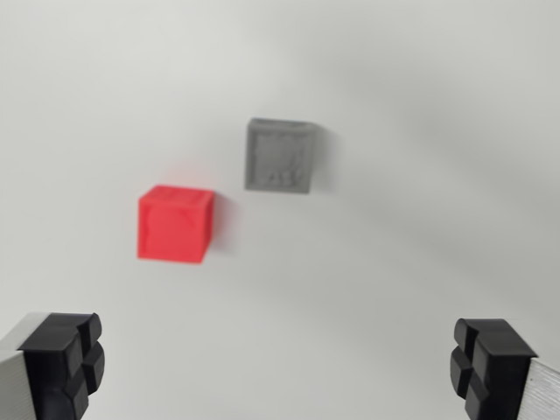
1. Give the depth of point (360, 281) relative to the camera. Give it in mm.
Its depth is about 443 millimeters.
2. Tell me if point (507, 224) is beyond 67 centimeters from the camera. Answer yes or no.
No
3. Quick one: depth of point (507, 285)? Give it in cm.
Roughly 44.6 centimeters.
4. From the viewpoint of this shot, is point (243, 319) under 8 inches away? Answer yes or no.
No
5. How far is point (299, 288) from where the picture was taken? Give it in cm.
Approximately 44.5 centimeters.
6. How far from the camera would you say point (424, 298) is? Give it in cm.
It's roughly 44.9 centimeters from the lens.
